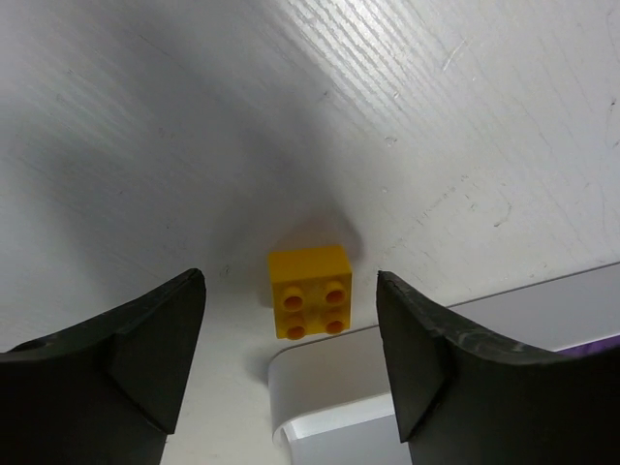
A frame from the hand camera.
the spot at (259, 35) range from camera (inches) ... 4.5
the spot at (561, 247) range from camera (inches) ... 7.1
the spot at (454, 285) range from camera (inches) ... 7.2
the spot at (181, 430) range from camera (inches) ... 8.5
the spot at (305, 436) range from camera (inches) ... 9.1
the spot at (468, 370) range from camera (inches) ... 2.6
